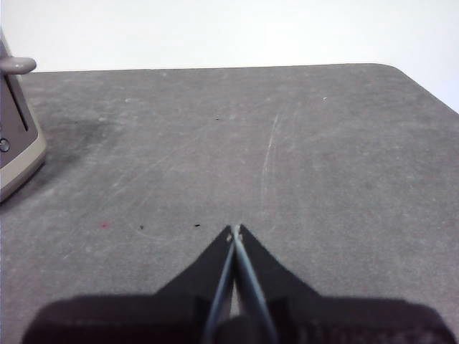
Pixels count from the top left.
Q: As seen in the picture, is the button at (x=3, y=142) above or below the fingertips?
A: above
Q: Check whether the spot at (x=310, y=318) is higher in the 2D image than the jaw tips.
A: no
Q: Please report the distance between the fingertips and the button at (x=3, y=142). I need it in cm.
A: about 31.1 centimetres
